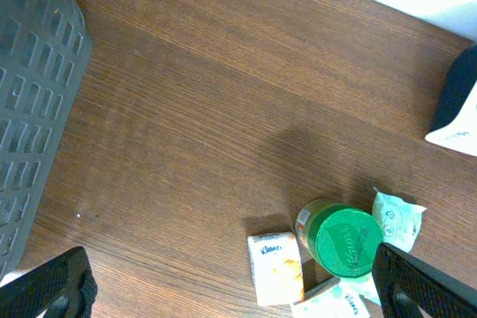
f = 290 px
State the distance between the gripper fingertips and the dark grey basket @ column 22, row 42. Give it in cm.
24.8 cm
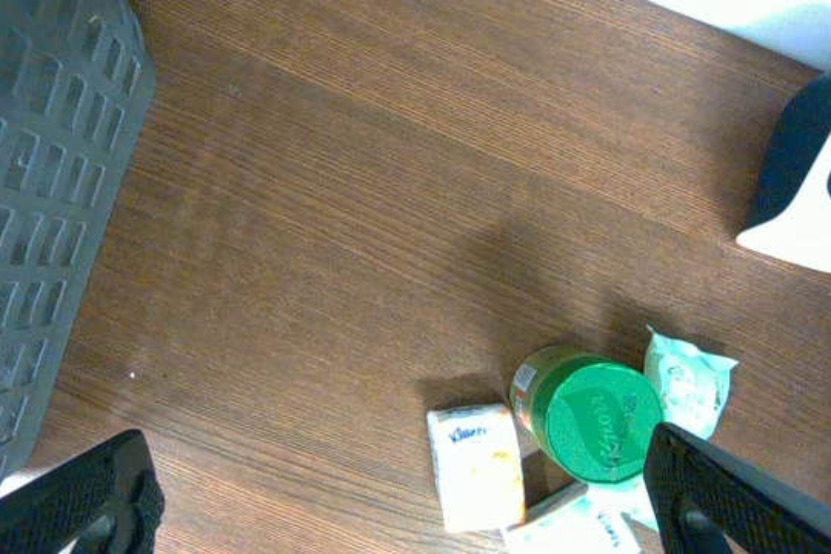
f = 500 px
State the distance between the gripper fingertips and the dark grey basket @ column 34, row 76. Give it in cm.
24.1 cm
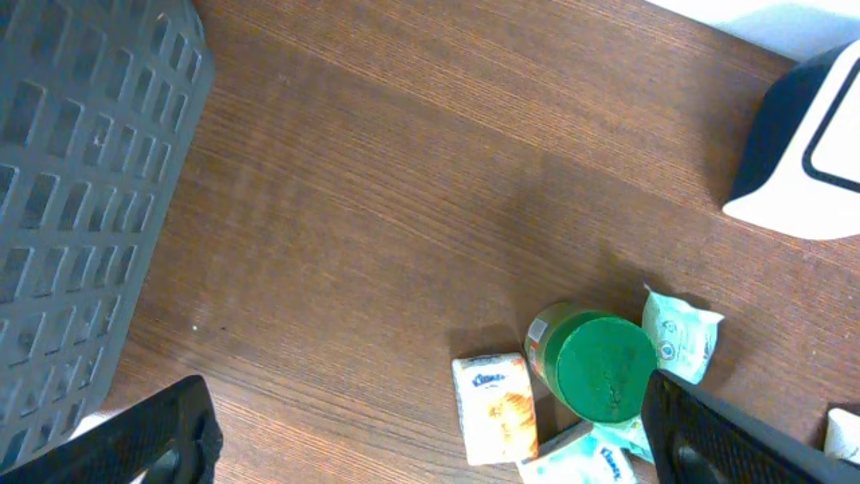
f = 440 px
State the distance between the gripper fingertips and the dark grey basket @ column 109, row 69. Give it in cm.
24.8 cm
